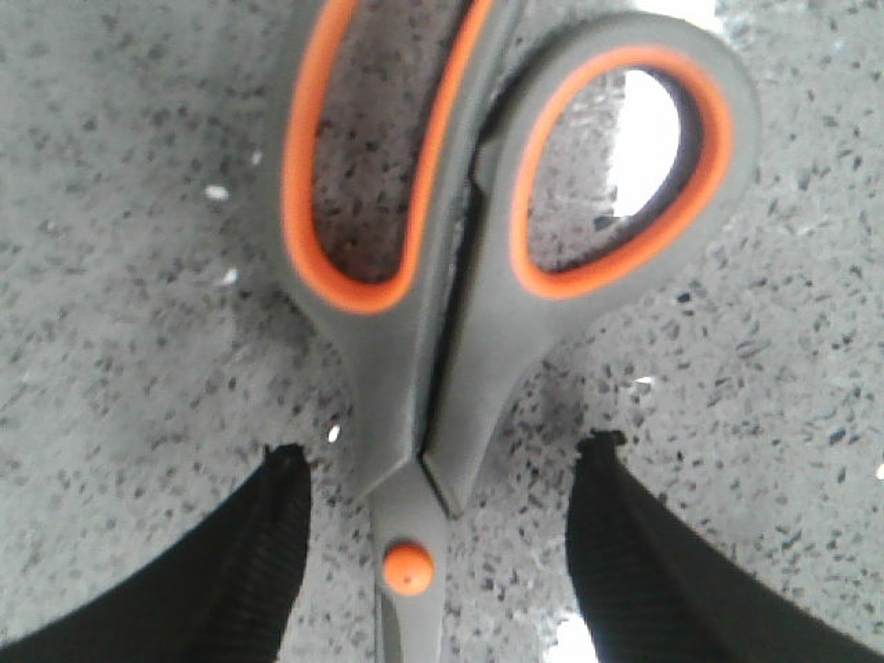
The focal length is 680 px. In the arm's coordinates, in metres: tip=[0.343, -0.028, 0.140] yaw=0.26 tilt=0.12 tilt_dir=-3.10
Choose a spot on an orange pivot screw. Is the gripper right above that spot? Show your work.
Orange pivot screw: pixel (406, 568)
Going straight down, the gripper lands at: (449, 446)
Error right in the image ~ -0.007 m
Error up in the image ~ -0.027 m
Image right, in the arm's axes = (cos(yaw), sin(yaw)) = (cos(0.26), sin(0.26)) = (0.966, 0.257)
Image up, in the arm's axes = (-sin(yaw), cos(yaw)) = (-0.257, 0.966)
Move = error right * image right + error up * image up = -0.007 * (0.966, 0.257) + (-0.027) * (-0.257, 0.966) = (0.000, -0.028) m
Target = tip + move = (0.343, -0.028) + (0.000, -0.028) = (0.343, -0.056) m
Length of the move = sqrt(0.000**2 + (-0.028)**2) = 0.028 m
Lined up (within 0.02 m)? 0.028 >= 0.02, so no
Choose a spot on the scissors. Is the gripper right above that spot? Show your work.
Scissors: pixel (455, 347)
Going straight down, the gripper lands at: (449, 446)
Error right in the image ~ -0.001 m
Error up in the image ~ 0.021 m
Image right, in the arm's axes = (cos(yaw), sin(yaw)) = (cos(0.26), sin(0.26)) = (0.966, 0.257)
Image up, in the arm's axes = (-sin(yaw), cos(yaw)) = (-0.257, 0.966)
Move = error right * image right + error up * image up = -0.001 * (0.966, 0.257) + 0.021 * (-0.257, 0.966) = (-0.006, 0.020) m
Target = tip + move = (0.343, -0.028) + (-0.006, 0.020) = (0.337, -0.008) m
Length of the move = sqrt((-0.006)**2 + 0.020**2) = 0.021 m
Lined up (within 0.02 m)? 0.021 >= 0.02, so no
